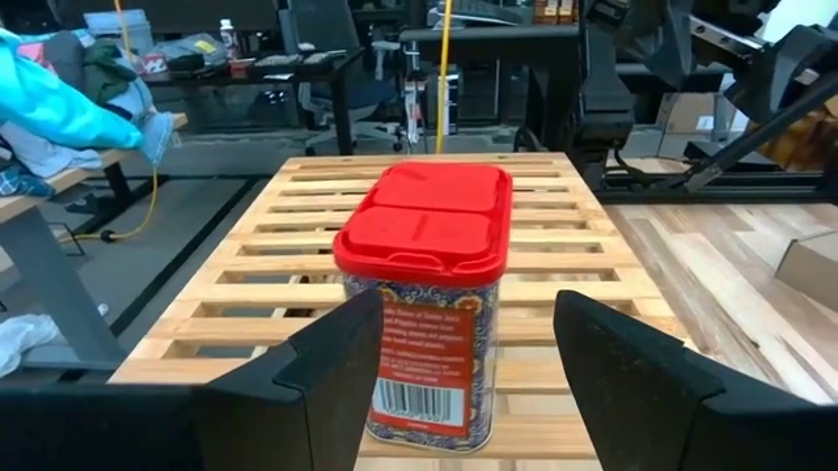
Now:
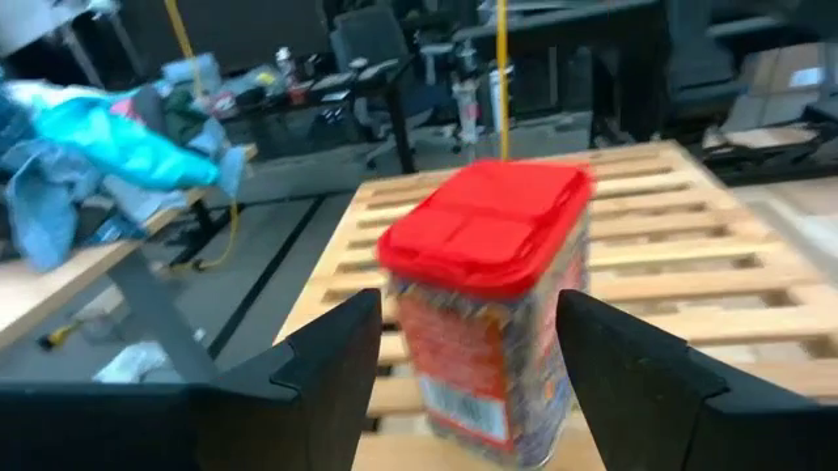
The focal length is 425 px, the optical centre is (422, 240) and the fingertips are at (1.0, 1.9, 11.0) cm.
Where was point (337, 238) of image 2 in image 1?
[247, 217]
